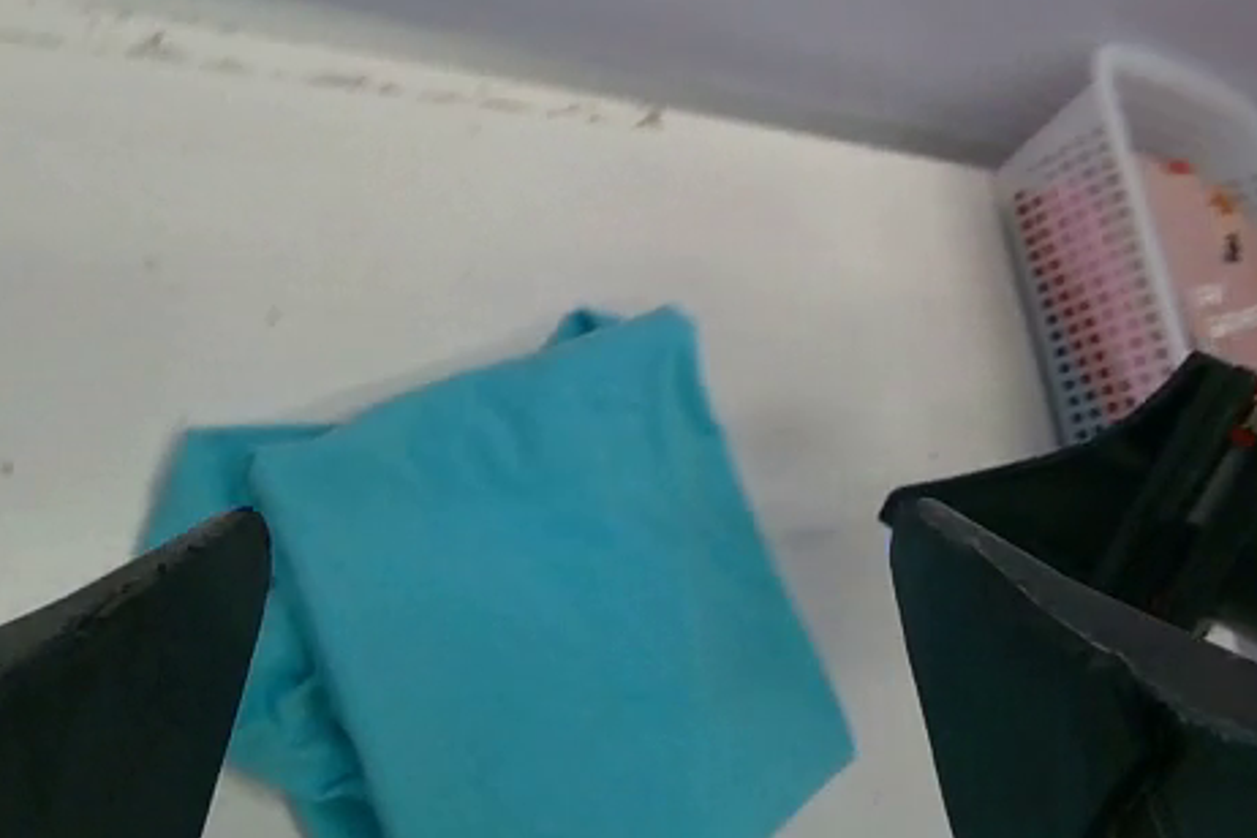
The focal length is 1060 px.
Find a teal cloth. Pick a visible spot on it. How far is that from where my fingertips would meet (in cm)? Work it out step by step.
Where the fingertips would meet: pixel (582, 521), depth ≈ 14.8 cm
Teal cloth: pixel (542, 703), depth ≈ 36.3 cm
Forward = object depth − fingertip depth = 36.3 − 14.8 = 21.5 cm
Right of the fingertips ≈ -2.5 cm
Down from the fingertips ≈ 9.8 cm
Straight-line distance = √(forward² + right² + down²) = √(21.5² + (-2.5)² + 9.8²) = 23.8 cm
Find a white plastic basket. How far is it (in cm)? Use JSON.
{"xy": [1103, 311], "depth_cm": 61.8}
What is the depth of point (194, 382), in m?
0.354
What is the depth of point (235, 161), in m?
0.387
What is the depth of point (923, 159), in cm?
66.2
